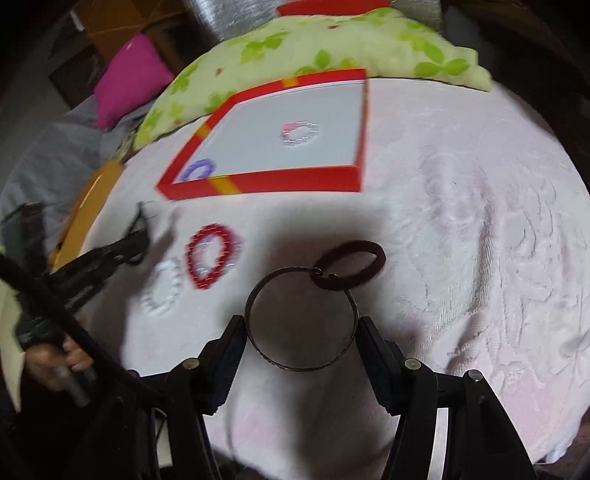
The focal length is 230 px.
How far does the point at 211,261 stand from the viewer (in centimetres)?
20.3

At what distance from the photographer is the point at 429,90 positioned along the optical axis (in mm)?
246

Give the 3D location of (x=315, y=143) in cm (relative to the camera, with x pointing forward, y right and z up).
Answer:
(23.1, 1.9, 13.1)

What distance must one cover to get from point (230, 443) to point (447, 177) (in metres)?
0.305

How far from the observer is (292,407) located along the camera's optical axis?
13.4cm

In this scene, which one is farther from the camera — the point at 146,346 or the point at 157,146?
the point at 157,146

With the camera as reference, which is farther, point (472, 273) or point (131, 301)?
point (131, 301)

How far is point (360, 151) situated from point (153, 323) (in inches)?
10.83

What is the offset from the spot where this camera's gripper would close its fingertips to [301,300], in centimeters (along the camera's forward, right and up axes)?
(3.3, 0.0, 0.7)

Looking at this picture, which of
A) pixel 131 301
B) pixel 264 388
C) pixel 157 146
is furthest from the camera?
pixel 157 146

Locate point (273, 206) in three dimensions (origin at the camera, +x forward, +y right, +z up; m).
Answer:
(0.208, -0.024, 0.050)

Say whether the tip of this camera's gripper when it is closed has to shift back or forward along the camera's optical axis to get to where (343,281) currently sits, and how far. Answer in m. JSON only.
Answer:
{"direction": "forward", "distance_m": 0.030}

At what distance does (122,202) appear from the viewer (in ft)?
1.198

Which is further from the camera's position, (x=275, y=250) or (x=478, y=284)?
(x=275, y=250)

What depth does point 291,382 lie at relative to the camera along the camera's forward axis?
0.462 feet

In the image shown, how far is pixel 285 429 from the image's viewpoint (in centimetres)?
12.9

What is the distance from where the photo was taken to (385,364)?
0.247ft

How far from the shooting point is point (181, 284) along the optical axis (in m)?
0.206

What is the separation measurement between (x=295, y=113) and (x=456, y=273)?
28.9cm

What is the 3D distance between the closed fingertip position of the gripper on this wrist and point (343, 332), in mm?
34

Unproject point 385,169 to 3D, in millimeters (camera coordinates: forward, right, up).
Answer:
(194, 83, 87)

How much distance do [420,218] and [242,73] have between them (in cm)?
43.2

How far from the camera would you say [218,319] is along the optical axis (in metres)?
0.176

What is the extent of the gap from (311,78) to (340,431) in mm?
467

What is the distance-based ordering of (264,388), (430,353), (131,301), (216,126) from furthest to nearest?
(216,126) > (131,301) > (264,388) > (430,353)

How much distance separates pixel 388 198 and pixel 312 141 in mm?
118

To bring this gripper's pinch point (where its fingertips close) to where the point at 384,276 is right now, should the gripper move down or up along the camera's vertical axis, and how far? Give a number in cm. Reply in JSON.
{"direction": "up", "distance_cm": 2.5}
